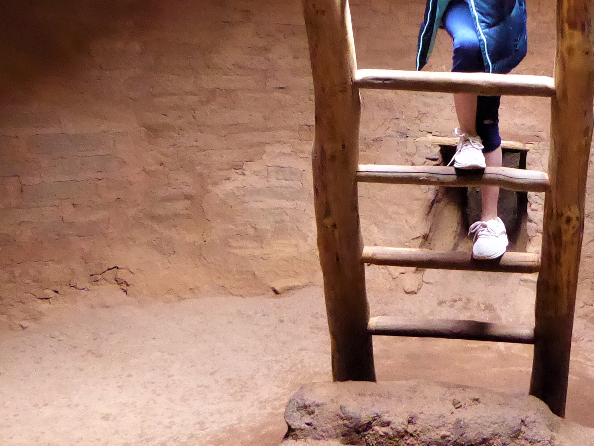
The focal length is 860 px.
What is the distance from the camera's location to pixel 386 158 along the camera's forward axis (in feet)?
13.5

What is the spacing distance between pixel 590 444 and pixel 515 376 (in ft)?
3.28

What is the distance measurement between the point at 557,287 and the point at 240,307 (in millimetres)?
1979

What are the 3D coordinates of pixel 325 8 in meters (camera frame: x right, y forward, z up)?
(0.07, 2.17, 0.55)

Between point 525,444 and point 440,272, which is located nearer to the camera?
point 525,444

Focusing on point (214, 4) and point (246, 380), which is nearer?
point (246, 380)

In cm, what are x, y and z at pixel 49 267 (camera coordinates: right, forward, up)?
(-113, 419, -20)

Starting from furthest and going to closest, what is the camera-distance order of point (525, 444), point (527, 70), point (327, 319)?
point (527, 70)
point (327, 319)
point (525, 444)

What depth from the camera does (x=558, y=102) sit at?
2203 mm

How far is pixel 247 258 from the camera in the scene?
4259mm

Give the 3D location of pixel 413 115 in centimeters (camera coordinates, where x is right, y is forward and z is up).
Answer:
(57, 412, 52)

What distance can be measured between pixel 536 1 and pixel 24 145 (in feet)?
8.15

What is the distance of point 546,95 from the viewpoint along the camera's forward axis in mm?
2141

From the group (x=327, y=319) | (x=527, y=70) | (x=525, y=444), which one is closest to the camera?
(x=525, y=444)

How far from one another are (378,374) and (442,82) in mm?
1524

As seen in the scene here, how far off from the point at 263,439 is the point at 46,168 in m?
1.83

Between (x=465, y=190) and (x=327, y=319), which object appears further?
(x=465, y=190)

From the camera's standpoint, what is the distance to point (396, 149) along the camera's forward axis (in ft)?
13.5

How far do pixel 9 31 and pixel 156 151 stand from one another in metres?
0.84

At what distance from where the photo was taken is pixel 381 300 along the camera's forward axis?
3981 millimetres

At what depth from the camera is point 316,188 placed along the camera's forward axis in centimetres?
248

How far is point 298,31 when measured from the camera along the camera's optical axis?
4148mm

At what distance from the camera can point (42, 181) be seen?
4170 millimetres
